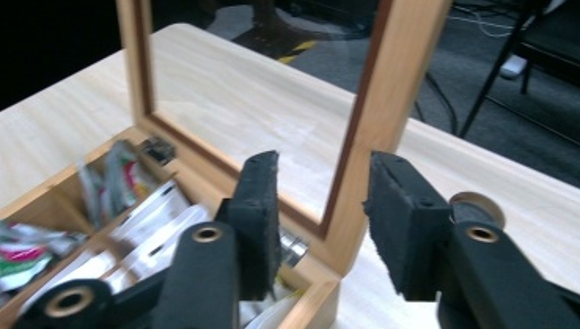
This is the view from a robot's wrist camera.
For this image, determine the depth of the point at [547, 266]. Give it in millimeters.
Looks like 277 millimeters.

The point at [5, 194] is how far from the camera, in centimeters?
It's 36.3 centimeters away.

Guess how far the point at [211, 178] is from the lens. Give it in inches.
Somewhere near 10.1 inches.

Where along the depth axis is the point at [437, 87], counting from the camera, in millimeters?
I'd estimate 1398 millimeters.

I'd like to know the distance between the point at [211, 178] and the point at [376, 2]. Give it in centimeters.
roughly 16.9 centimeters

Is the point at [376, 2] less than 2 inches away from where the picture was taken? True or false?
False.

